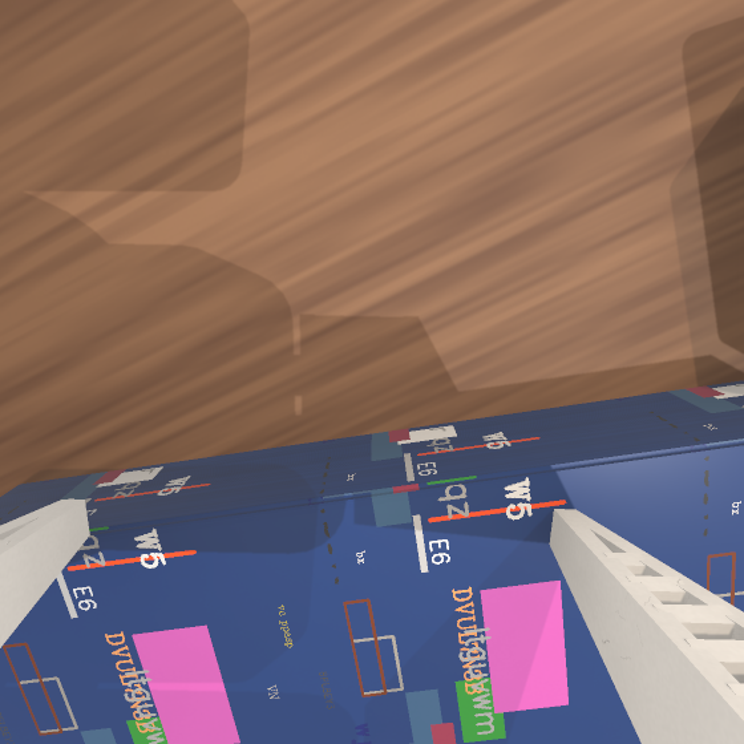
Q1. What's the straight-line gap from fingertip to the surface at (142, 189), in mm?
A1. around 90 millimeters

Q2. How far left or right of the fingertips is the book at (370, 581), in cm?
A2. right by 1.1 centimeters

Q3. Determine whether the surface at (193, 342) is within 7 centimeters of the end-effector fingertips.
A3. yes

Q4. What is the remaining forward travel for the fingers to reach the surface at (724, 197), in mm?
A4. around 34 millimeters

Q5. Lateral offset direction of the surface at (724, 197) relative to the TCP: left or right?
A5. right

